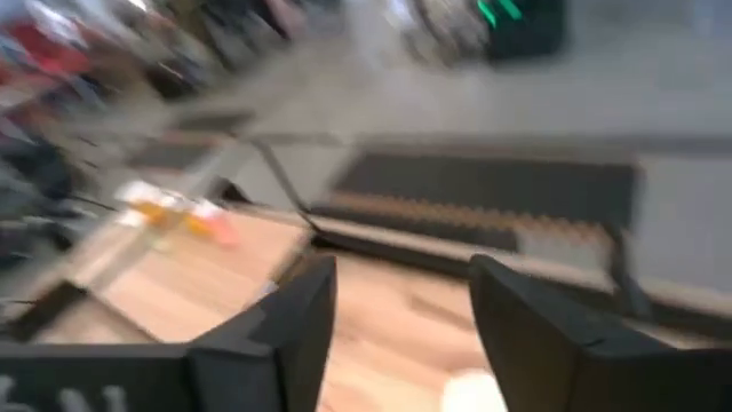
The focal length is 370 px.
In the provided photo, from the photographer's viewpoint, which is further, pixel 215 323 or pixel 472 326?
pixel 215 323

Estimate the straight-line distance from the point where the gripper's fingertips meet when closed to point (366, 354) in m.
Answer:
0.290

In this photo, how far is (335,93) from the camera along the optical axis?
3.253 m

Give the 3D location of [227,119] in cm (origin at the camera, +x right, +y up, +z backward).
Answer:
(-137.5, 85.5, -355.6)

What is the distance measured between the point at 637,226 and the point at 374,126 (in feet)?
5.544

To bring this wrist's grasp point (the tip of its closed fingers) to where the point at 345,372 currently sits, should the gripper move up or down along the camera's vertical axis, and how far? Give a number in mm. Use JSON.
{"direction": "down", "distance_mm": 142}

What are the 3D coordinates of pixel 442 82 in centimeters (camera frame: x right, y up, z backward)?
(53.2, 93.2, -275.4)

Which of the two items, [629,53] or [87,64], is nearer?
[629,53]

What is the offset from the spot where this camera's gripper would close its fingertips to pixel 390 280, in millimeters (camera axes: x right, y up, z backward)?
(13, -64, -318)

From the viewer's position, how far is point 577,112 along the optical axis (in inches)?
77.20

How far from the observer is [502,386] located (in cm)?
8.5

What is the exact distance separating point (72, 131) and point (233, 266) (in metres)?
4.969

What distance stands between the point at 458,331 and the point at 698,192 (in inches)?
60.42

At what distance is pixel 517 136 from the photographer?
1982mm

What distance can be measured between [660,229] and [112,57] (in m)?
5.124

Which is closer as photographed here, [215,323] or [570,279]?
[570,279]

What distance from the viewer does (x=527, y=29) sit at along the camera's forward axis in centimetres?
234.6

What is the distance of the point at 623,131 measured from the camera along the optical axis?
1740 mm

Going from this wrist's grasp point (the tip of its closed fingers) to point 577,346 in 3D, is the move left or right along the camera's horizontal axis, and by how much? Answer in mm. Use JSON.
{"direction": "right", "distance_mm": 22}

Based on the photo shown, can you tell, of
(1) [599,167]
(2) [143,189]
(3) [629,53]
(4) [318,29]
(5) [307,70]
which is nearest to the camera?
(2) [143,189]

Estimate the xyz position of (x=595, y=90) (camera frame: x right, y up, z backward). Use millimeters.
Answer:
(1244, 651, -2039)

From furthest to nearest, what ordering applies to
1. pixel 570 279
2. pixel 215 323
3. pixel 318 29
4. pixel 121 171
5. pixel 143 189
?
pixel 318 29 > pixel 121 171 > pixel 143 189 > pixel 215 323 > pixel 570 279

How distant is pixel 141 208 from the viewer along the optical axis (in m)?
0.566

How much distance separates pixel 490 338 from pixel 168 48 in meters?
4.762

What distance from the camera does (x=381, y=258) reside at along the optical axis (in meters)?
0.452

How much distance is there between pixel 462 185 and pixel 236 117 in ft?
8.369

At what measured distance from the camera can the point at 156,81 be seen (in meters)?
4.117
